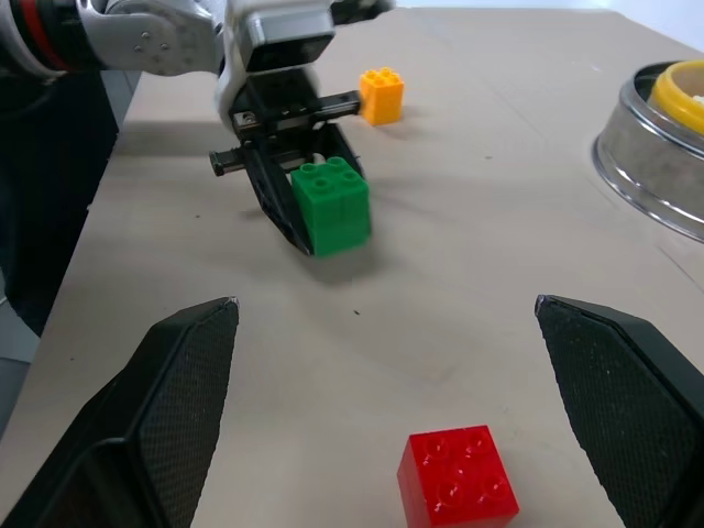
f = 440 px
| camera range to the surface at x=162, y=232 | 0.28 meters. |
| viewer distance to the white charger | Can't see any white charger. |
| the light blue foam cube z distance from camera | No light blue foam cube in this image. |
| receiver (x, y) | No receiver in this image. |
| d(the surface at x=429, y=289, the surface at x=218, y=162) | 0.15 meters. |
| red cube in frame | Yes. |
